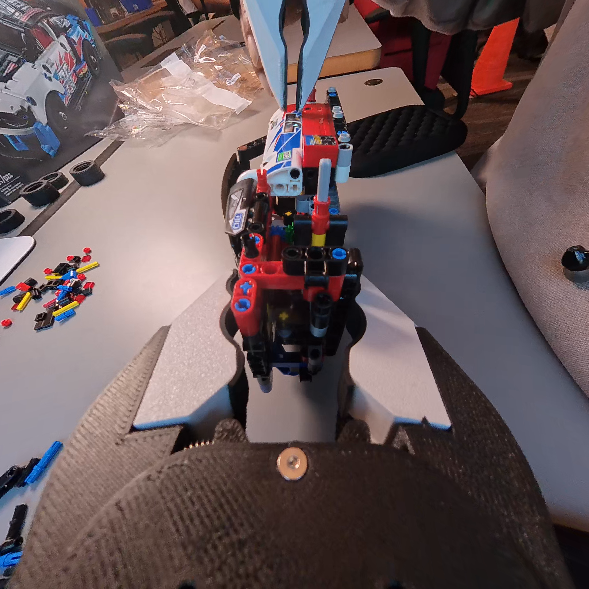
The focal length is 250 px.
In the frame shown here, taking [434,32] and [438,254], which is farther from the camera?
[434,32]

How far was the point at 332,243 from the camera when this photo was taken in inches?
4.61

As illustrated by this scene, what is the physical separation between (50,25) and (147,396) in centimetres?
74.0

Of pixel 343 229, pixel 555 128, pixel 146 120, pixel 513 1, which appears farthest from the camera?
pixel 146 120

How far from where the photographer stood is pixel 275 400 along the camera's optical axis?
17.3cm

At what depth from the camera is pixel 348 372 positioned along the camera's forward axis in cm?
7.4

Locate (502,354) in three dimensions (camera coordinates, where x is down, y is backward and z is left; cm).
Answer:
(4.1, -16.9, -14.2)

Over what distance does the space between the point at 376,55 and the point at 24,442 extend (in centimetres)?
81.5

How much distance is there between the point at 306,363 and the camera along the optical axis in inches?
4.84

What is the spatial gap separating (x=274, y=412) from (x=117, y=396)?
0.12 metres

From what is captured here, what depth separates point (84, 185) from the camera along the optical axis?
418 millimetres

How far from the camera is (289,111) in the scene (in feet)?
0.54

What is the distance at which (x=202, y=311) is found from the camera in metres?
0.10

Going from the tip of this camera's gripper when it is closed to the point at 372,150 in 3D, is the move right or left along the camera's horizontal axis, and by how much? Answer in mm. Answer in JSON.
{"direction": "right", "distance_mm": 98}

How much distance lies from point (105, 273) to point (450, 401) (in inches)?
13.22

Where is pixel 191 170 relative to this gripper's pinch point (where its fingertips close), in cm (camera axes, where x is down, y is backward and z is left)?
(-18.6, -24.5, 16.5)

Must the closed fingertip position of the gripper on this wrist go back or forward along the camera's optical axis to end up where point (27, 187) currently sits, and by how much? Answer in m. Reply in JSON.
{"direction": "forward", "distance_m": 0.248}

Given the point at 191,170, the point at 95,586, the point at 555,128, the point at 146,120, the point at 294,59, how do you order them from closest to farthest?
the point at 95,586 → the point at 555,128 → the point at 191,170 → the point at 146,120 → the point at 294,59

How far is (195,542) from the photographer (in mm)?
40

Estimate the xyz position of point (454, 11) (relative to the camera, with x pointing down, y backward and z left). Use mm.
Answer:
(-297, -260, -168)

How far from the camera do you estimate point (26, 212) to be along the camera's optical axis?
39.6cm

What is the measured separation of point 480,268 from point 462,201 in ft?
0.31

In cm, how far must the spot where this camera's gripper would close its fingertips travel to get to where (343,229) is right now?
4.9

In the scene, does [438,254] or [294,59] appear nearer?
[438,254]

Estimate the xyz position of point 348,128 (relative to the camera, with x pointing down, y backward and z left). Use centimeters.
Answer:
(-24.1, -36.0, -7.8)

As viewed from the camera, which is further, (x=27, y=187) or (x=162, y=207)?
(x=27, y=187)

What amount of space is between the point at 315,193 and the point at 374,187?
0.20 m
